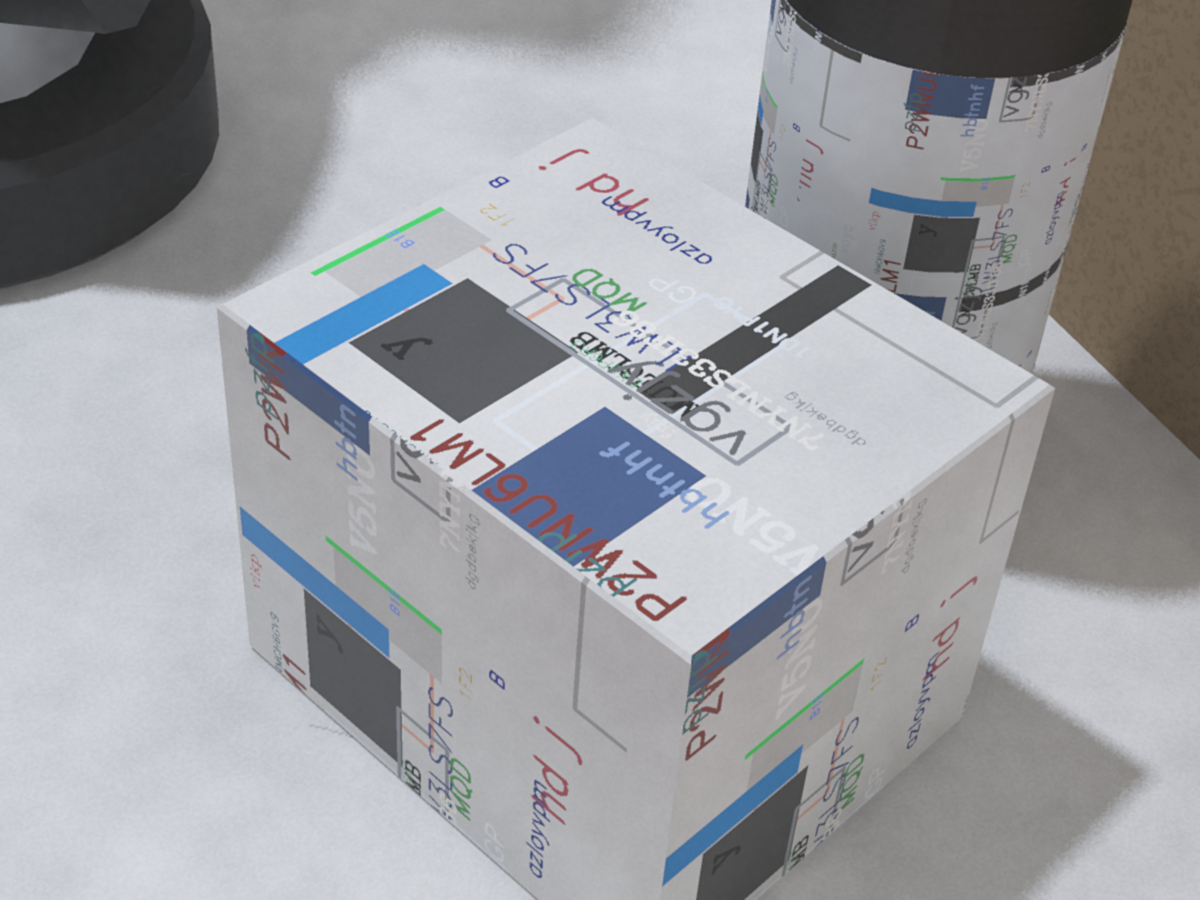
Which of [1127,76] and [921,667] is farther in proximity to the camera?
[1127,76]

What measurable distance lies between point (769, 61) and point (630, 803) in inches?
5.95

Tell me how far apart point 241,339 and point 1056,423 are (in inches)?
8.37

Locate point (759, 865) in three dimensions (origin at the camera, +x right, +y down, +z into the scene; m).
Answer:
(0.029, 0.074, 0.344)

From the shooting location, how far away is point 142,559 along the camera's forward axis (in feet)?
1.339

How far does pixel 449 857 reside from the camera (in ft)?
1.168

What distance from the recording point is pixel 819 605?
302mm

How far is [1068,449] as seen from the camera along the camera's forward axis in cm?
45.1

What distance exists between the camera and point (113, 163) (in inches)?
18.43

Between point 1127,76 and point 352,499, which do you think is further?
point 1127,76

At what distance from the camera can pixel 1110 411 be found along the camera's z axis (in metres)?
0.462

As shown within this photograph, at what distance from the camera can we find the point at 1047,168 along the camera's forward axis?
1.196 ft

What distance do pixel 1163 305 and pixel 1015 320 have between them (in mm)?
75

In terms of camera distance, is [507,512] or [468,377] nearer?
[507,512]

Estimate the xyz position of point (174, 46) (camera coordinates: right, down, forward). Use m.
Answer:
(-0.110, -0.104, 0.496)

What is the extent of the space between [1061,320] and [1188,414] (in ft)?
0.156

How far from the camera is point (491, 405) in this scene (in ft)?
1.038

